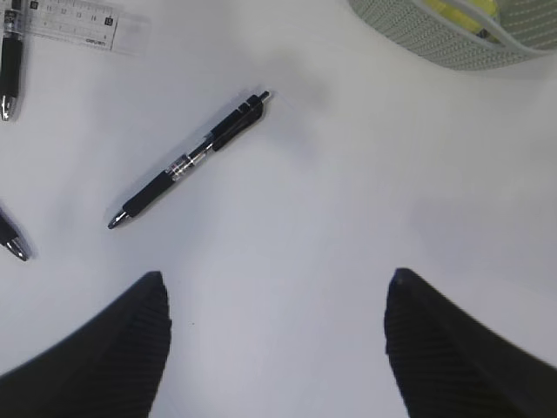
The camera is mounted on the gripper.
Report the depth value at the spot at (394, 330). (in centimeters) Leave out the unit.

11.1

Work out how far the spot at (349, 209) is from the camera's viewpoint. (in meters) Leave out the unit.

0.329

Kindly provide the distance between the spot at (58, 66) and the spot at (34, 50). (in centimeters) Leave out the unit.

1.9

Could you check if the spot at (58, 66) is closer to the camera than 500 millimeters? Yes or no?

Yes

